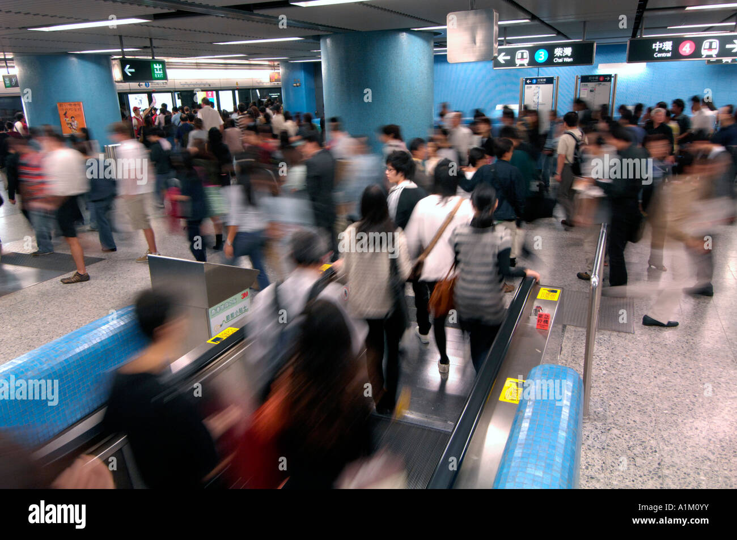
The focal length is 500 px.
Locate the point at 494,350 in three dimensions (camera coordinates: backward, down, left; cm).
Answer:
(-306, 49, -77)

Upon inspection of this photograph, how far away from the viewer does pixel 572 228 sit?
7918mm

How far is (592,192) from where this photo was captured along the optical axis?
212 inches

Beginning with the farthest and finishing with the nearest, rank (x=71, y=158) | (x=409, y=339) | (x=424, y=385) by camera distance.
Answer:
1. (x=71, y=158)
2. (x=409, y=339)
3. (x=424, y=385)

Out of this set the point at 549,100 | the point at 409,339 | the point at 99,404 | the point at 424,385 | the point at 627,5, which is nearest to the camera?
the point at 99,404

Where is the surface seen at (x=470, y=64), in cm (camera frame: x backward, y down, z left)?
(-1755, -721, -356)

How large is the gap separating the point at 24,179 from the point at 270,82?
19.9 meters

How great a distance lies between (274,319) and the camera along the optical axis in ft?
8.20

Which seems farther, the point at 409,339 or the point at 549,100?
the point at 549,100

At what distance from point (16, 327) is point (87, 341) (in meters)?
2.80

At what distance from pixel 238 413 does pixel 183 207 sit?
3628mm

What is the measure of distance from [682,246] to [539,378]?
267 cm

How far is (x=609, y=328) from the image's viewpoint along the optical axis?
469 cm

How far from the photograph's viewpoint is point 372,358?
3.30m

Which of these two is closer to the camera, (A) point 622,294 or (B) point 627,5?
(A) point 622,294

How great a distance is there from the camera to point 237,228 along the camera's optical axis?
505 cm

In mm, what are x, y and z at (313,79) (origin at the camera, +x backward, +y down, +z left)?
(-22328, -8488, 2463)

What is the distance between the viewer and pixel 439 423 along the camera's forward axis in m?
3.49

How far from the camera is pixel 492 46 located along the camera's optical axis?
6.26 metres

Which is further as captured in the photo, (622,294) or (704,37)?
(704,37)

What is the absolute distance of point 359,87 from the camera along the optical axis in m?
9.92

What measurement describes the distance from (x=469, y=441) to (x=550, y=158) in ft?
24.1

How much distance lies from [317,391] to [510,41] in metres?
13.6
